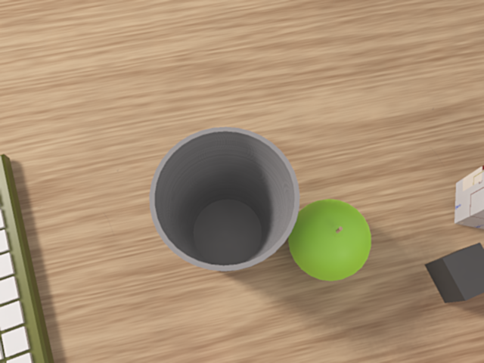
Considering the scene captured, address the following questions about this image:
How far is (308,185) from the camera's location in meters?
0.372

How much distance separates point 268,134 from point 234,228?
9.1 cm

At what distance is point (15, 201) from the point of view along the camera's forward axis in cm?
35.3

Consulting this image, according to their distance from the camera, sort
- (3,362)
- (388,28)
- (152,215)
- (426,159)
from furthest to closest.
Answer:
(388,28) → (426,159) → (3,362) → (152,215)

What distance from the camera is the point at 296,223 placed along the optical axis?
0.319m

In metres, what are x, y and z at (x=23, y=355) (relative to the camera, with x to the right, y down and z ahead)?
(-0.155, 0.124, 0.310)

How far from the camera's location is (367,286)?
0.346 metres

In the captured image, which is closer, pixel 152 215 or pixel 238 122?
pixel 152 215

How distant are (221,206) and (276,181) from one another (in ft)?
0.282

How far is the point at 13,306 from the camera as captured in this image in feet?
1.050

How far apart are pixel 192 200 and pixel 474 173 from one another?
0.731 feet

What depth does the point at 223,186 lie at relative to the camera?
1.112 ft

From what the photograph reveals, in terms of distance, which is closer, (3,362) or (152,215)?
(152,215)

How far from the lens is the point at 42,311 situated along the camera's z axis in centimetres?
33.3

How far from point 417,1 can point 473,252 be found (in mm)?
258

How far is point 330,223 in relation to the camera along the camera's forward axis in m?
0.304

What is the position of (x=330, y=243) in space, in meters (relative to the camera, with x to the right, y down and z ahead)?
(0.061, 0.043, 0.300)
